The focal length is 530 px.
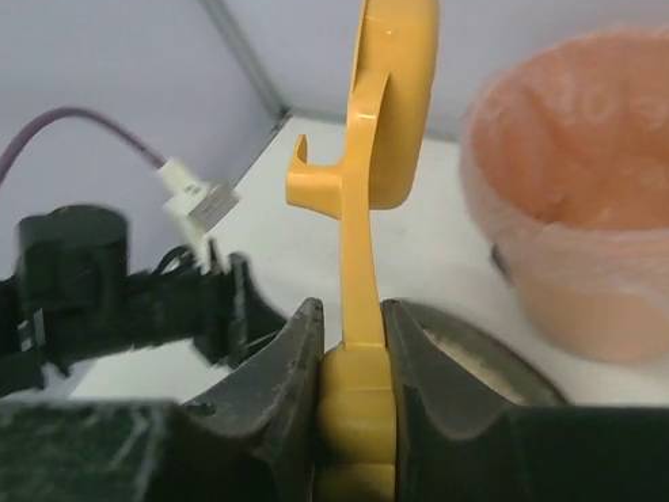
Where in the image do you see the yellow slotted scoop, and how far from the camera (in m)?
(392, 68), 0.180 m

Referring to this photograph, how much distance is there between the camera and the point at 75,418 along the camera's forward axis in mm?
35

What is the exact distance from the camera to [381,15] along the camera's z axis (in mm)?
179

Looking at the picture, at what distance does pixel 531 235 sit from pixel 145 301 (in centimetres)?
29.2

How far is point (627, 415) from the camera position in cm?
3.3

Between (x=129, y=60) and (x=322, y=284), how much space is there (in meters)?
0.46

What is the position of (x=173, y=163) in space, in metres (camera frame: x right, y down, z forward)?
(-0.130, -0.070, 0.430)

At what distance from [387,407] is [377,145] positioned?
11.0 cm

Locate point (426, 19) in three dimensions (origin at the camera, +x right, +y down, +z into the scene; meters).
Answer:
(0.032, -0.081, 0.181)

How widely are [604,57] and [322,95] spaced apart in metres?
0.56

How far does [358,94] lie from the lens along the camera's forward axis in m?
0.18

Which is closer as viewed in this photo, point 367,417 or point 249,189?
point 367,417

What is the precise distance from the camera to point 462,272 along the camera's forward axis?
65.6 centimetres

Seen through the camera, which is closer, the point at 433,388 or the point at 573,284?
the point at 433,388

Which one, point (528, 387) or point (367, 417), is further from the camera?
point (528, 387)

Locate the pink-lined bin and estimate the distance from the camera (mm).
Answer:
(630,189), 544 mm

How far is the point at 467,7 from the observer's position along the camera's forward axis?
2.033 feet

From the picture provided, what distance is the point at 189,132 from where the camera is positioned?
933 millimetres

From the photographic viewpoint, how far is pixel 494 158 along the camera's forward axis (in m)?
0.47
